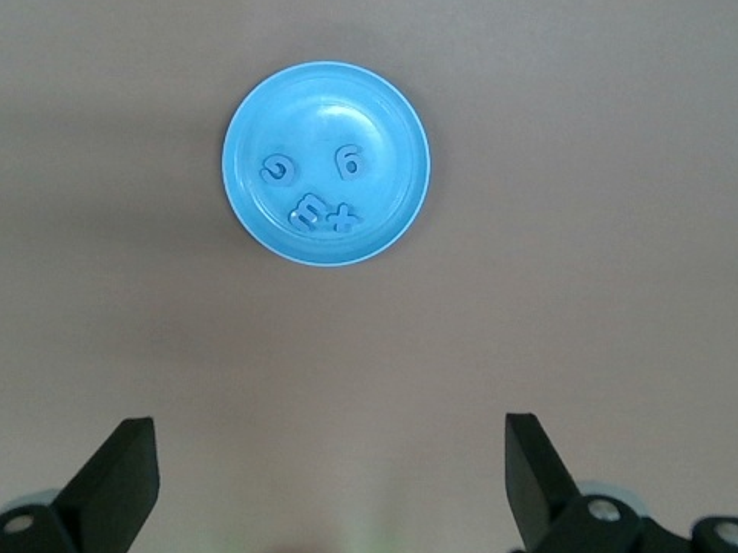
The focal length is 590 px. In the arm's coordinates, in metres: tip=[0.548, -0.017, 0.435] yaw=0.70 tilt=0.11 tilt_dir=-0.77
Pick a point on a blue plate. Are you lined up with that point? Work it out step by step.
Blue plate: at (326, 153)
Going straight down, the gripper lands at: (348, 171)
Gap right in the image: about -0.021 m
Gap up in the image: about 0.018 m
Image right, in the arm's axes = (cos(yaw), sin(yaw)) = (cos(0.70), sin(0.70)) = (0.765, 0.644)
Image up, in the arm's axes = (-sin(yaw), cos(yaw)) = (-0.644, 0.765)
Move = gap right * image right + gap up * image up = -0.021 * (0.765, 0.644) + 0.018 * (-0.644, 0.765) = (-0.028, 0.000) m
Goal = tip + move = (0.548, -0.017) + (-0.028, 0.000) = (0.520, -0.017) m
Length of the move = sqrt((-0.028)^2 + 0.000^2) = 0.028 m
Lined up (within 0.02 m)? 0.028 >= 0.02, so no
